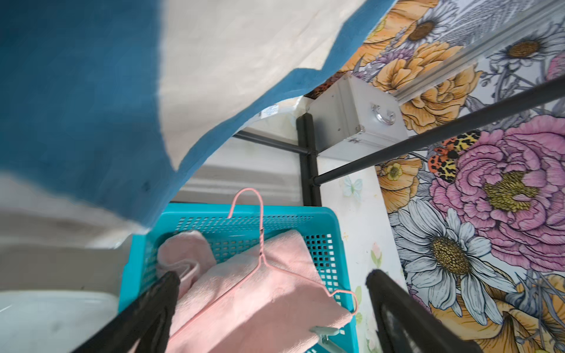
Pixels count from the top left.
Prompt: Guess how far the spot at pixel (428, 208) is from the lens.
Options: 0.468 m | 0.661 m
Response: 0.661 m

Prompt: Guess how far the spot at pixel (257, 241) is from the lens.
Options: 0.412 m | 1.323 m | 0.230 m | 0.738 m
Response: 0.412 m

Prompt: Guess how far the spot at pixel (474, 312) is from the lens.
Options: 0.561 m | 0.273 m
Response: 0.561 m

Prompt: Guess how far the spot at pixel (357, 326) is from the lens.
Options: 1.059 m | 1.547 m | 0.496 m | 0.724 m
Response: 0.496 m

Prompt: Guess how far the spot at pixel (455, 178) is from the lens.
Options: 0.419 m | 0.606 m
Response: 0.606 m

